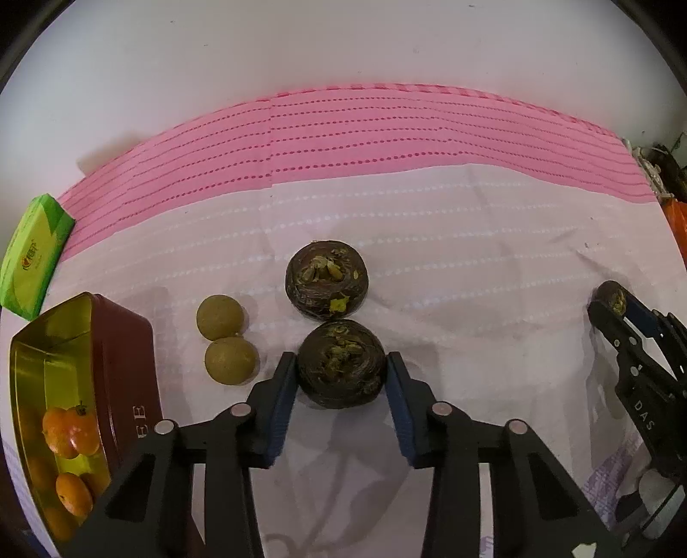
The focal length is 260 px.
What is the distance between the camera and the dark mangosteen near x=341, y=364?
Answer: 0.101 m
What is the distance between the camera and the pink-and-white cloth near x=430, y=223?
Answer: 0.152 m
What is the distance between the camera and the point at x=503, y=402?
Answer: 0.112 m
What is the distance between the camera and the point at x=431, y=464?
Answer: 0.062 m
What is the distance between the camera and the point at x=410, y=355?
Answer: 0.125 m
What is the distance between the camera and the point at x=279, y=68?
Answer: 0.192 m
